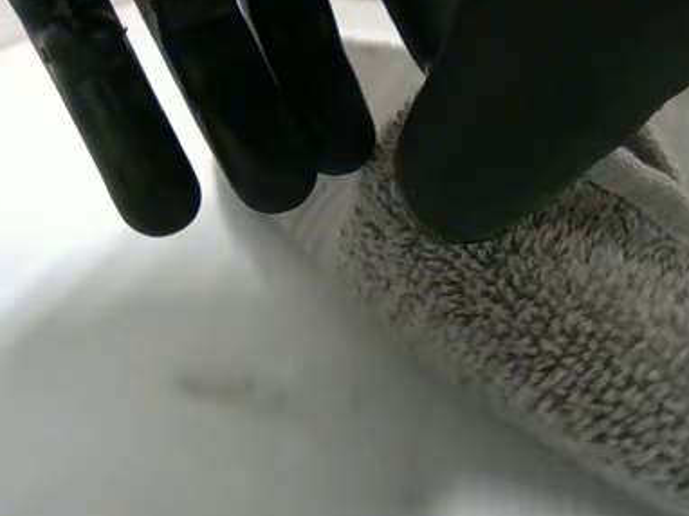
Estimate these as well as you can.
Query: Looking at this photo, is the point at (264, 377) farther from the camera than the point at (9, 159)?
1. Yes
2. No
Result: 2
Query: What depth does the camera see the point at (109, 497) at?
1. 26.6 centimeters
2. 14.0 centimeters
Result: 2
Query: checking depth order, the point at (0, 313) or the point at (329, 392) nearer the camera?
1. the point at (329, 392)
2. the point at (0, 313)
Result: 1
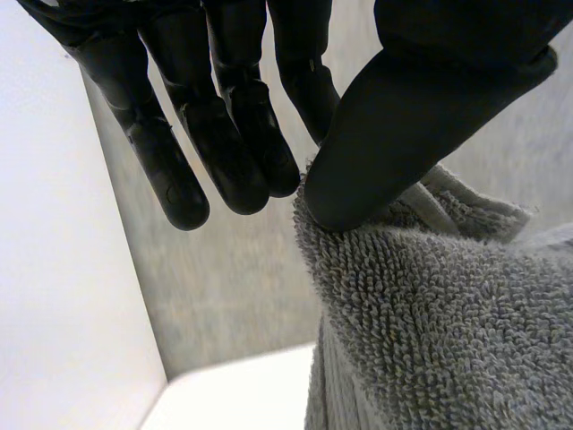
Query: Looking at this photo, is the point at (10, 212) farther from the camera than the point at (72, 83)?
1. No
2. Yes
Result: 1
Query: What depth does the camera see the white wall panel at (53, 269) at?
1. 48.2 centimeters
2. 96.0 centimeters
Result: 1
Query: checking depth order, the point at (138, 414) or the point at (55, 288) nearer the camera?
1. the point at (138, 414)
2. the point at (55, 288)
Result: 2
